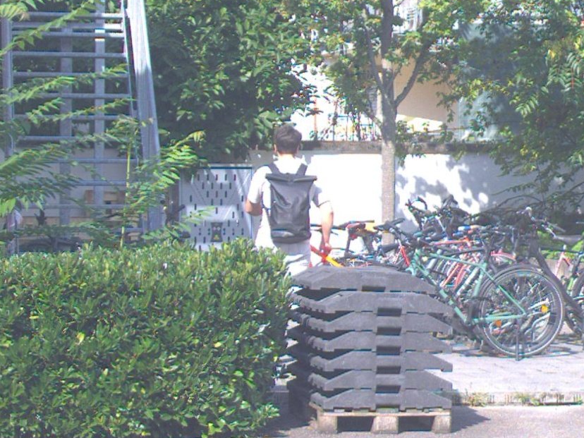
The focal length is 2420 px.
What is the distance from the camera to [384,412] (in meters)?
14.4

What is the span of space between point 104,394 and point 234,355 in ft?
2.56

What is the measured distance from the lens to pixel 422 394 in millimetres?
14456

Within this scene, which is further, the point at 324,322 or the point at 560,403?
the point at 560,403

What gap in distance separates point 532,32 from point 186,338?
41.5ft

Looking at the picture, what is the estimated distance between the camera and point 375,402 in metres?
14.3

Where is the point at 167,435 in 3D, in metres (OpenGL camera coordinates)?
(-0.71, -1.23, -13.93)

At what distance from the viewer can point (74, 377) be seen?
13.7m

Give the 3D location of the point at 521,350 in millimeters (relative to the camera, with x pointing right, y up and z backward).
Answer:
(1796, -1021, -18869)

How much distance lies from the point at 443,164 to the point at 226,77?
9.70 feet

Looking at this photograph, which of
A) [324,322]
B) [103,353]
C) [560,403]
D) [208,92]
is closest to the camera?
[103,353]

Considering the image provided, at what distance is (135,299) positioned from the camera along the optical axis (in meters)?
13.8

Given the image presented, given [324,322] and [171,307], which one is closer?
[171,307]

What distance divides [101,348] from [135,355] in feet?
0.64

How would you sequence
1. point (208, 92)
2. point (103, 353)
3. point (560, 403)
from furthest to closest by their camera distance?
point (208, 92)
point (560, 403)
point (103, 353)

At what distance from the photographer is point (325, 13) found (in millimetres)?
27191

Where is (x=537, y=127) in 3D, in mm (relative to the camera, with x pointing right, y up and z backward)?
(2867, 1069, -28216)

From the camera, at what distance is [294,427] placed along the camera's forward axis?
14803mm

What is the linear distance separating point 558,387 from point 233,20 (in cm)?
1105

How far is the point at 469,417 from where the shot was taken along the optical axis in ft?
47.6

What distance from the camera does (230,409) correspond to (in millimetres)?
13934

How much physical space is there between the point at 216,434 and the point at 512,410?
2.78 meters

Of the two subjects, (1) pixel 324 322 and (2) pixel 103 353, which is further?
(1) pixel 324 322
